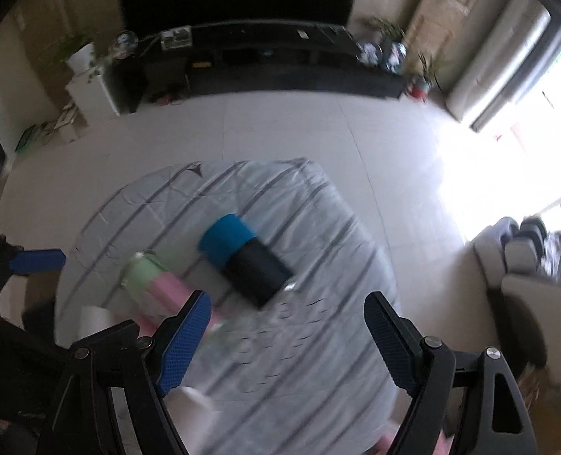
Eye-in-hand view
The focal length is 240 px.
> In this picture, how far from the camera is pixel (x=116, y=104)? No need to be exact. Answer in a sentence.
From the viewpoint of this photo, pixel (x=116, y=104) is 122 cm away.
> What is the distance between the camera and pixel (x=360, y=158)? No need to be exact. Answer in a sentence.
Measured from the camera, pixel (x=360, y=158) is 131 cm away.
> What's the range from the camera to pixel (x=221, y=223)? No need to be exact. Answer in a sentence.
In this image, the depth of pixel (x=221, y=223) is roughly 27 cm.
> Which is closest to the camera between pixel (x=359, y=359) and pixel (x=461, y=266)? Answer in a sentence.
In this photo, of pixel (x=359, y=359) and pixel (x=461, y=266), the one closer to the camera is pixel (x=359, y=359).
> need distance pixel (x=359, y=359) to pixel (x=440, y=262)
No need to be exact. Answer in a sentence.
Going straight from pixel (x=359, y=359) to pixel (x=440, y=262) covers 117 cm.
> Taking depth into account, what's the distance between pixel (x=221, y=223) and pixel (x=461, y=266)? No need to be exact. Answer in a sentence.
The segment joining pixel (x=221, y=223) and pixel (x=461, y=266) has a length of 147 cm.
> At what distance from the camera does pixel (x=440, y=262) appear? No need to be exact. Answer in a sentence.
The distance from the camera to pixel (x=440, y=262) is 113 cm.
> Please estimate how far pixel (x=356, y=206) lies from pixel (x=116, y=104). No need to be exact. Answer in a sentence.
The distance from pixel (x=356, y=206) to pixel (x=116, y=104) is 175 cm.
